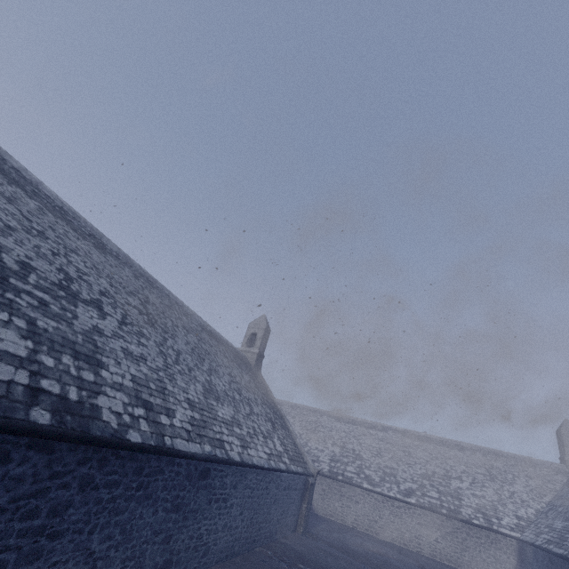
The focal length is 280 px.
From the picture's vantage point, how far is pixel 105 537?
5613mm

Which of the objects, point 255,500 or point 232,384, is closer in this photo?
point 255,500

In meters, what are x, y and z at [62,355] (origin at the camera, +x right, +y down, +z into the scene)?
(-4.43, 1.41, 5.68)

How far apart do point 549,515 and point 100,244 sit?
32.3m

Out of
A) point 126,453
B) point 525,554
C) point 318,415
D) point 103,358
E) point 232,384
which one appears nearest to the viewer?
point 126,453

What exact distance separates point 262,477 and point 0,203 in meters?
12.8

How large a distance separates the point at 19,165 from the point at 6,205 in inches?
108

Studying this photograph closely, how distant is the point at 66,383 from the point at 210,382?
7.08 meters

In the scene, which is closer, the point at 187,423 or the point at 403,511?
the point at 187,423

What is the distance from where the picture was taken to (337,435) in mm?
30141

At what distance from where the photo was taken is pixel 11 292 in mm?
5559

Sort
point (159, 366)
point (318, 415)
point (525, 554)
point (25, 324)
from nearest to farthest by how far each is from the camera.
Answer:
point (25, 324), point (159, 366), point (525, 554), point (318, 415)

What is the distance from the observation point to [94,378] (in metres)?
6.08

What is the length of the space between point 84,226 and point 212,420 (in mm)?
8756

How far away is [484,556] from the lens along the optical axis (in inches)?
774

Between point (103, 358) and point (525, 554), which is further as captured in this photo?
point (525, 554)

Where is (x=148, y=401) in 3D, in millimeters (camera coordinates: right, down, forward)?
(-3483, 2984, 7262)

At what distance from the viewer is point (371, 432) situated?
30609mm

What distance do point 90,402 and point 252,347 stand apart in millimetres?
17857

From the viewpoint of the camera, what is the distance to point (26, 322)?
5.39 metres

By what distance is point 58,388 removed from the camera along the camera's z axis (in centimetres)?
510

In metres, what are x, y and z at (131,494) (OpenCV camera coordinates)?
(-3.29, 4.51, 6.11)

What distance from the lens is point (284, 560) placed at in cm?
1123
